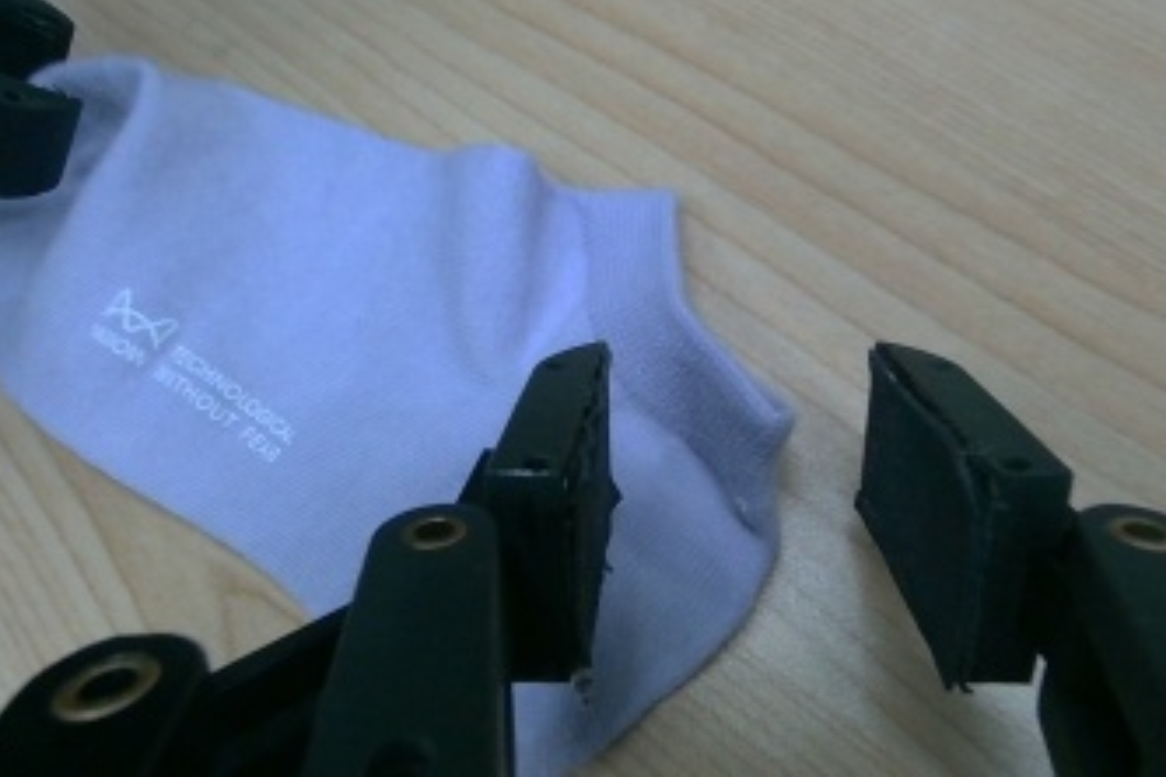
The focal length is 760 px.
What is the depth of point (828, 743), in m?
0.101
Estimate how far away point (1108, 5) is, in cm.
15.4
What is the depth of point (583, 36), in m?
0.169
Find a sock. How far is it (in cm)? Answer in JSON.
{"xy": [285, 288], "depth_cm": 14.4}
